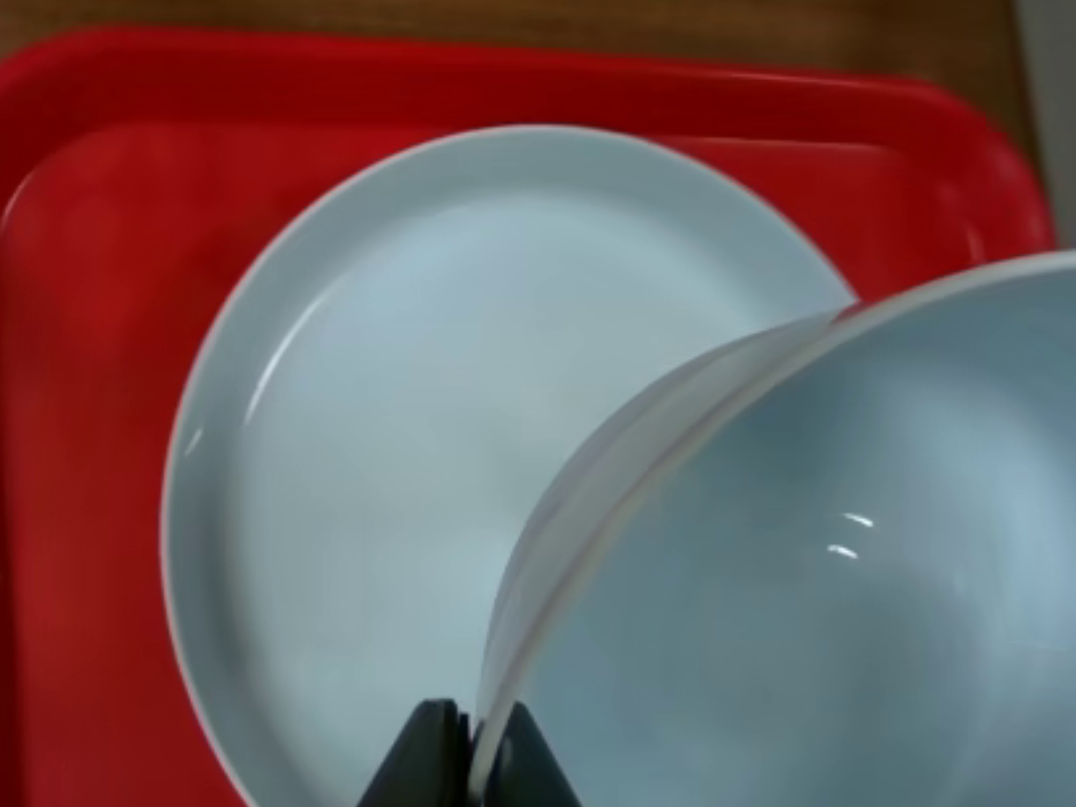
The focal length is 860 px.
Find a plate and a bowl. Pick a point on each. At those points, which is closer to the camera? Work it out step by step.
Plate: pixel (376, 467), depth ≈ 19.4 cm
Bowl: pixel (902, 572), depth ≈ 13.9 cm
Depths: 13.9 < 19.4
Closer: bowl
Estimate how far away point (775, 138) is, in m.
0.246
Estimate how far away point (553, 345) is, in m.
0.212
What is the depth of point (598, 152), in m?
0.207
